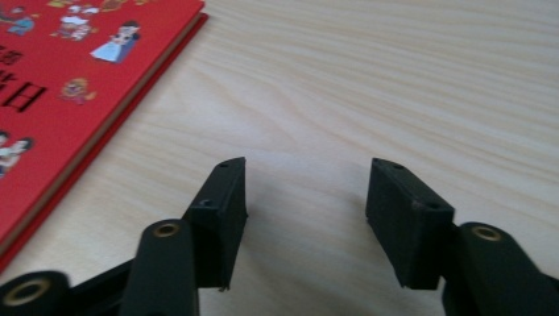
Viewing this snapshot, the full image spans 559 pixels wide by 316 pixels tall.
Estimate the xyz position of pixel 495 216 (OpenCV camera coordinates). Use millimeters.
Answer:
(82, 22, 108)

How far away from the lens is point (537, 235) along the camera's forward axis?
105 millimetres

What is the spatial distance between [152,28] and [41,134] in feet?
0.242

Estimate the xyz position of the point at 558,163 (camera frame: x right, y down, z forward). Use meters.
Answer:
(0.116, 0.003, 0.119)

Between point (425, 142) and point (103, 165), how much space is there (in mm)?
139

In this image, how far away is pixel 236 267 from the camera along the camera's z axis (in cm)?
10.1

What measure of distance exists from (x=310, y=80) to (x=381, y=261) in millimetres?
89

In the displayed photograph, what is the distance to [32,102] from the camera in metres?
0.125

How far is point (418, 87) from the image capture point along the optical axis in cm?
14.1

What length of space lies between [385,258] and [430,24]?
0.139 meters

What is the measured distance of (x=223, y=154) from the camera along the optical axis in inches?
4.87

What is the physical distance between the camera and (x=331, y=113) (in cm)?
13.3

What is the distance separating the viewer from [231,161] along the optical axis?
0.091 meters

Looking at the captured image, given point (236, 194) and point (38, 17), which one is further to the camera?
point (38, 17)

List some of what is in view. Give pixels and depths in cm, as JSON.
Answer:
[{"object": "red book", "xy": [58, 86], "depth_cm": 13.0}]

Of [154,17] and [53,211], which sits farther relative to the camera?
[154,17]

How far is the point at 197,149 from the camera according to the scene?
12.5 centimetres

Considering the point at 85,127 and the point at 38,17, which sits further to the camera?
the point at 38,17
